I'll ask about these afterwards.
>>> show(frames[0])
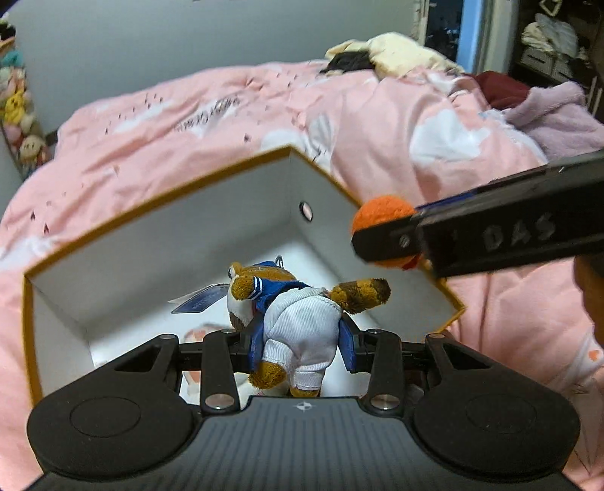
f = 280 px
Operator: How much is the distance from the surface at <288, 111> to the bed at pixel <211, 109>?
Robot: 0.185 m
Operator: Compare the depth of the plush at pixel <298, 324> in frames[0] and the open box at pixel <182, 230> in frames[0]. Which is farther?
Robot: the open box
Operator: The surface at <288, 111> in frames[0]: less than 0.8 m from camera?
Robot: yes
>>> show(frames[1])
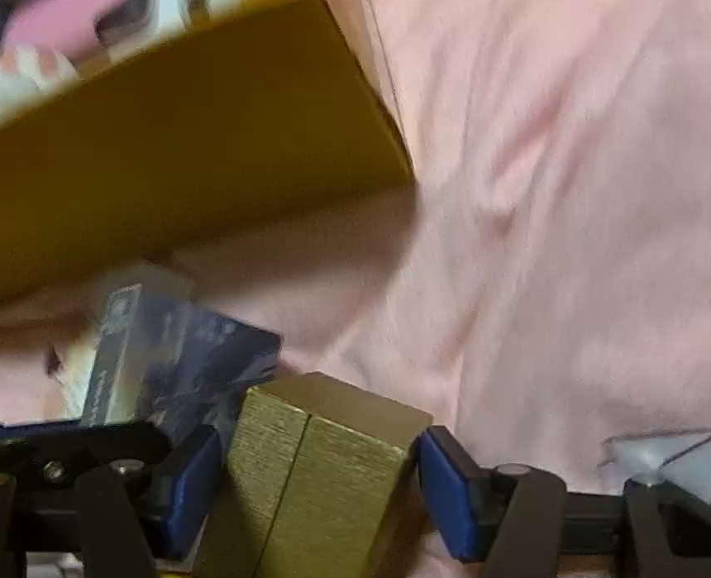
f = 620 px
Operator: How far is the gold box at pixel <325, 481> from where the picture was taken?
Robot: 0.131 m
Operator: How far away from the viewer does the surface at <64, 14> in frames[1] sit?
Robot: 0.306 m
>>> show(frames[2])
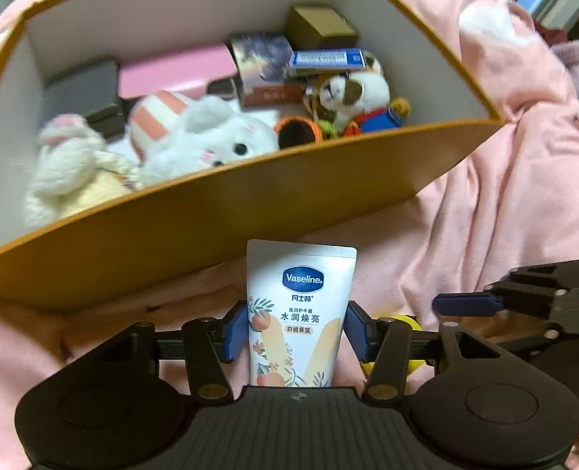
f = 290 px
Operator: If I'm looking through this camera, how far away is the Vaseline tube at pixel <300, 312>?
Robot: 0.126 m
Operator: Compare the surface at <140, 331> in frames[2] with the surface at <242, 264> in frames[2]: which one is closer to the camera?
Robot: the surface at <140, 331> in frames[2]
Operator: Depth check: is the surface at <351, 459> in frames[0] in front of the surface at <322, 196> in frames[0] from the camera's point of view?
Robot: yes
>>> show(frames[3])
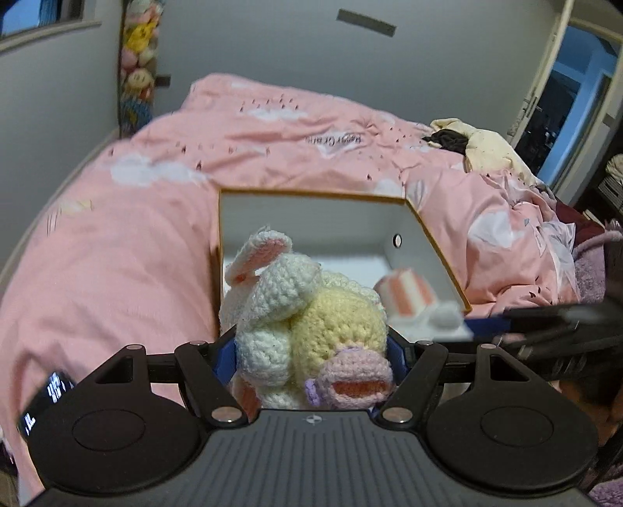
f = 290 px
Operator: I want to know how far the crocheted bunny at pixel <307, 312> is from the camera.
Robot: 0.126 m
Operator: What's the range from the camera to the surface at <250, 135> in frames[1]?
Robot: 0.191 m
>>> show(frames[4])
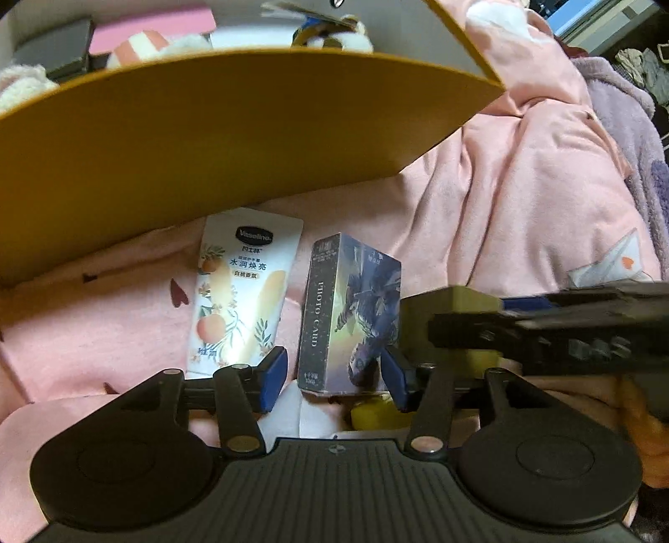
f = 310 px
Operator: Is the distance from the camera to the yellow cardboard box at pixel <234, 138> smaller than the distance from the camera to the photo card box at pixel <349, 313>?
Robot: yes
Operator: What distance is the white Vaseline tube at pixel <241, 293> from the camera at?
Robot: 0.151 m
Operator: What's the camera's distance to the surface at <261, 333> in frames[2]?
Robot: 0.128 m
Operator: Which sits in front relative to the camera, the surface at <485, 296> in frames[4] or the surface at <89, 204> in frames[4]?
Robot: the surface at <89, 204> in frames[4]
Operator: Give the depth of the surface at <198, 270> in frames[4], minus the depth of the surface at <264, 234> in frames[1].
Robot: -0.098 m
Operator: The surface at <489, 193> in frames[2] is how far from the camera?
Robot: 0.205 m
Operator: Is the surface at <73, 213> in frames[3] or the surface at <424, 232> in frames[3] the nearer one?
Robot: the surface at <73, 213> in frames[3]
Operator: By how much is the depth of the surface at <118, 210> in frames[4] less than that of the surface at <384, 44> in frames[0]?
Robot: 0.553 m
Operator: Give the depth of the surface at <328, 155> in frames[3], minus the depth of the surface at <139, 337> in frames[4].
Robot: 0.639 m
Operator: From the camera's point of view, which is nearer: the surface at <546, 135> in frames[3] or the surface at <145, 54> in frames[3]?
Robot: the surface at <145, 54> in frames[3]
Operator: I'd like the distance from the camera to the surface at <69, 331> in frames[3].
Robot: 0.157 m
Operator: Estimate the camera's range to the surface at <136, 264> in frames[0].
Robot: 0.244 m
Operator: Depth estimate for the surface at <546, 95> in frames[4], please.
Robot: 0.226 m
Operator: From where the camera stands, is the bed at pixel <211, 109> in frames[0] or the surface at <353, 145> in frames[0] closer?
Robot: the surface at <353, 145> in frames[0]
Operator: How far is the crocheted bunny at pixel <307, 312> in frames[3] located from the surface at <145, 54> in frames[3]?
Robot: 2.054 m
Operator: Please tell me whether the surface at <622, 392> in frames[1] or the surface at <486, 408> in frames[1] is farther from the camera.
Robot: the surface at <486, 408> in frames[1]
